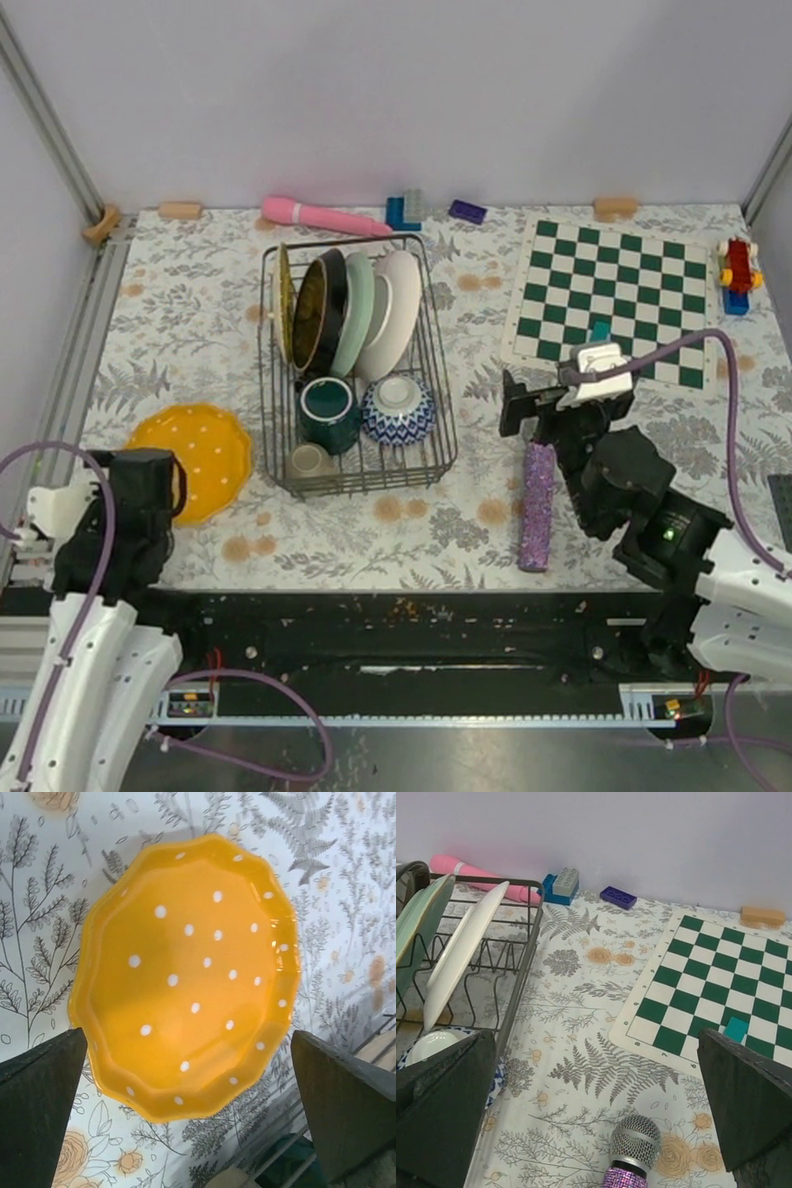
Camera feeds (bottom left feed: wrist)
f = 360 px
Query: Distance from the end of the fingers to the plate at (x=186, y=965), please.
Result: 4.1 inches.
